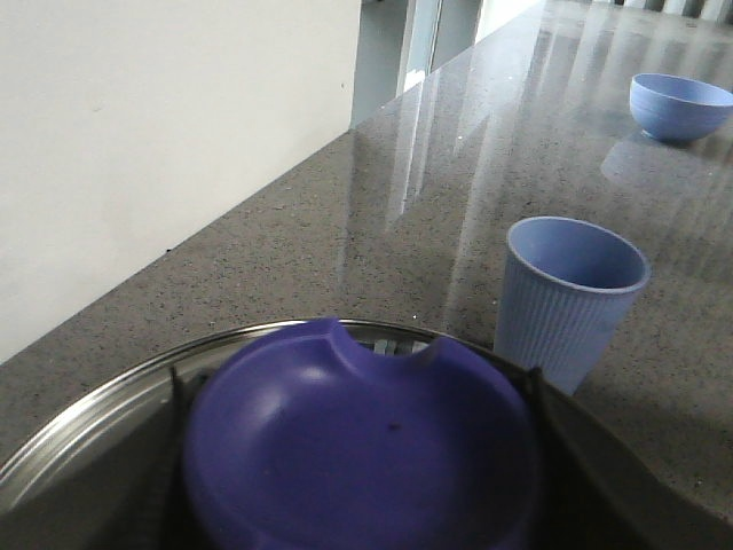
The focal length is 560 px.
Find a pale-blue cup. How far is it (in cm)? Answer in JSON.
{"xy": [553, 292], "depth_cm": 32.1}
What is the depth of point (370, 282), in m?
0.471
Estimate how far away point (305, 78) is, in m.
0.608
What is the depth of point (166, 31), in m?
0.399
